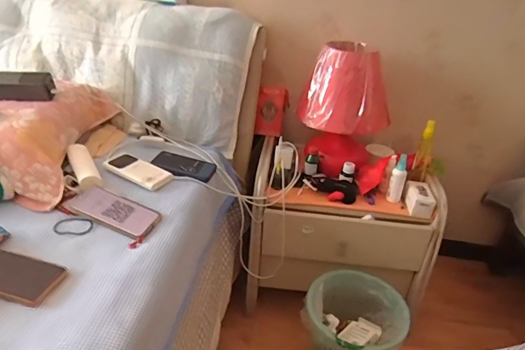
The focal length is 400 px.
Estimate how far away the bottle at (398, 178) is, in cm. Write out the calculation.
Opposite edges: (404, 153), (391, 202)
Actual size ≈ 13.6 cm
Apparent size = √((404 - 391)² + (202 - 153)²) = 51 px
Distance = focal length · actual size / apparent size = 400 · 13.6 / 51 = 106.7 cm
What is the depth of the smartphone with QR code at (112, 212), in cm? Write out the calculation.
Opposite edges: (76, 195), (152, 227)
Actual size ≈ 16.2 cm
Apparent size = √((152 - 76)² + (227 - 195)²) = 82 px
Distance = focal length · actual size / apparent size = 400 · 16.2 / 82 = 79.0 cm
